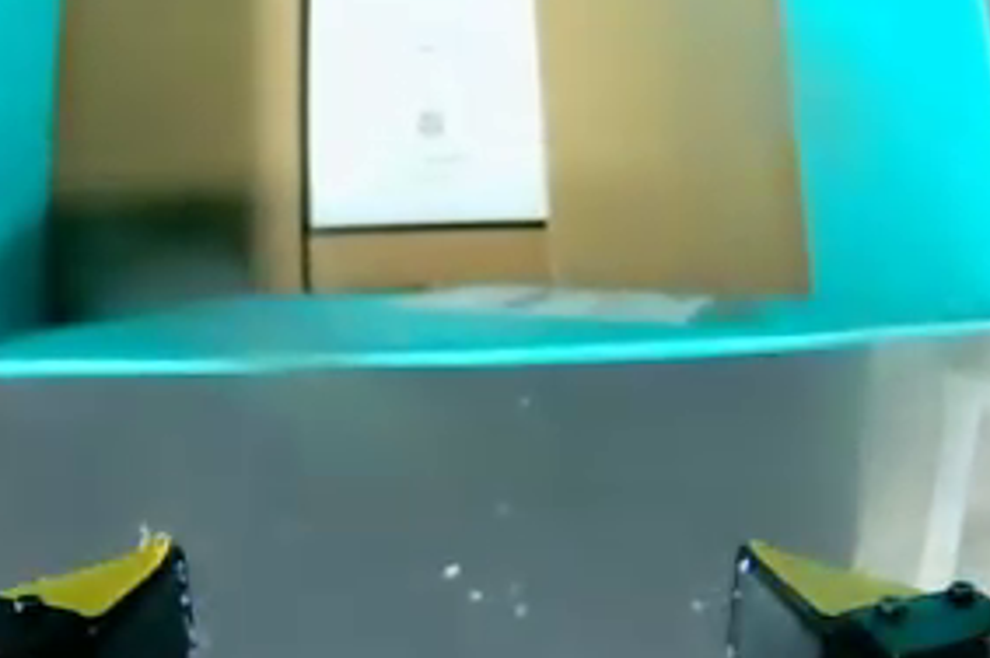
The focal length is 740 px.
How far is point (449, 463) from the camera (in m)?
0.349
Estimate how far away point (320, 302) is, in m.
0.321
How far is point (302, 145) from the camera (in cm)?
34.5
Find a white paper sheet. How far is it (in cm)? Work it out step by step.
Location: (425, 64)
Opposite edges: (305, 73), (539, 65)
Span in pixels = sqrt((539 - 305)^2 + (73 - 65)^2) = 234 px
True span: about 11.4 cm
Depth = focal length * true span / span in pixels = 740 * 11.4 / 234 = 36.1 cm
